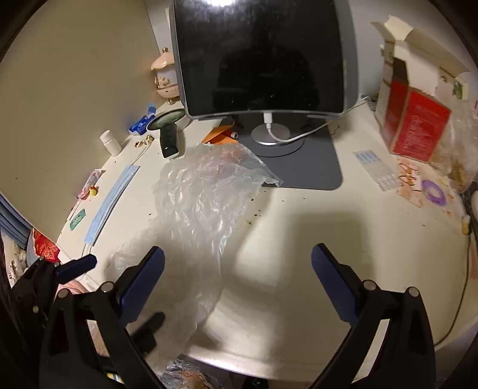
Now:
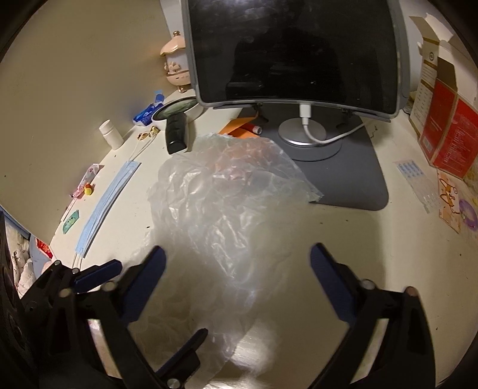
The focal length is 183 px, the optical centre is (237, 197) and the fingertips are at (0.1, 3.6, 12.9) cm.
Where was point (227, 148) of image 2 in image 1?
[209, 152]
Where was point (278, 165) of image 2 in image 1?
[247, 162]
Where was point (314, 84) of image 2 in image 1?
[273, 96]
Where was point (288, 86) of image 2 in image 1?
[254, 100]
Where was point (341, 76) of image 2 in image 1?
[295, 88]
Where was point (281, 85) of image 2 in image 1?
[249, 100]
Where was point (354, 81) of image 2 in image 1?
[306, 90]
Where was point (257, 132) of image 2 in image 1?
[234, 137]
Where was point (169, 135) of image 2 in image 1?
[163, 142]
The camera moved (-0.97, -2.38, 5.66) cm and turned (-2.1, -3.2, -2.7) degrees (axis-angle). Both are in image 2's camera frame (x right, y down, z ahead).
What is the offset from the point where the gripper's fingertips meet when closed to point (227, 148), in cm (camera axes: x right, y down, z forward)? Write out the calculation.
Same point in image 1: (209, 152)
Lens distortion: small
With the camera's turn undone = (209, 152) rotated by (2.1, 3.2, 2.7) degrees = (221, 144)
Shift in x = 221 - 227 = -6 px, too small to triangulate
Depth ≈ 16.3 cm
Right of the camera = (x - centre x) · depth / focal length = (227 - 237) · 16.3 / 183 = -0.9 cm
Down from the camera = (y - centre y) · depth / focal length = (148 - 197) · 16.3 / 183 = -4.4 cm
Offset = (right, down, depth) - fingertips = (-0.9, -4.4, 16.3) - (0.1, 3.6, 12.9) = (-1.0, -8.0, 3.4) cm
Between the fingers? no
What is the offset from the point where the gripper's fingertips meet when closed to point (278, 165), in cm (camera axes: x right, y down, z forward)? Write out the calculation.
Same point in image 1: (247, 162)
Lens distortion: small
With the camera's turn undone = (247, 162) rotated by (2.1, 3.2, 2.7) degrees = (259, 156)
Shift in x = 259 - 278 = -19 px
Pixels from centre = 259 - 237 = 22 px
Depth = (focal length · move right - pixels from centre · move ahead) / shift = (183 · (-0.97) - 22 · 5.66) / (-19) = (-177.51 - 124.52) / (-19) = -302.03 / (-19) = 15.9 cm
Right of the camera ≈ 3.7 cm
Down from the camera ≈ -2.9 cm
Offset = (right, down, depth) - fingertips = (3.7, -2.9, 15.9) - (0.1, 3.6, 12.9) = (3.6, -6.5, 3.0) cm
Between the fingers? no
